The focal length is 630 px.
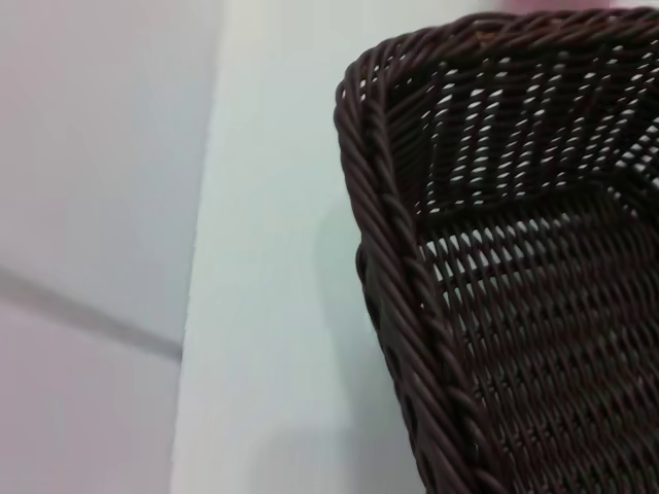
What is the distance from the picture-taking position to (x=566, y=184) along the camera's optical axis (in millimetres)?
412

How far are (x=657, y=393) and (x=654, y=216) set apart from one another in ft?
0.372

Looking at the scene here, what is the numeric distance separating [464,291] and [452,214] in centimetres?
5.2

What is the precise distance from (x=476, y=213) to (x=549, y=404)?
0.407ft

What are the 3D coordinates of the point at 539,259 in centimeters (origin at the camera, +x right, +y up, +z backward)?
(13.5, -0.6, -39.3)

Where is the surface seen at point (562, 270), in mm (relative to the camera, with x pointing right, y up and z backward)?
(148, -13, -390)

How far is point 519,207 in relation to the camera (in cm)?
40.8

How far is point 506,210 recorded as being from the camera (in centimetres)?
40.6

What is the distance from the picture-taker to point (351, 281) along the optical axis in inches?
15.56

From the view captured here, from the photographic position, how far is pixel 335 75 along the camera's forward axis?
1.479 ft

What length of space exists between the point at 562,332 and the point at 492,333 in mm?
42

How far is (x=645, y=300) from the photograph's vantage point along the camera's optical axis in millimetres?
386

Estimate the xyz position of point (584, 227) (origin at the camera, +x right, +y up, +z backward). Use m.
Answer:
(0.167, 0.014, -0.404)

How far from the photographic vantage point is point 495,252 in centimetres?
39.3

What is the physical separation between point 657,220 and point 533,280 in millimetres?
92

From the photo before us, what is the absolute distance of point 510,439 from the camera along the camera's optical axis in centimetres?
34.4

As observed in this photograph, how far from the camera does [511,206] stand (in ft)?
1.336

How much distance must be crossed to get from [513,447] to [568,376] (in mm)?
55
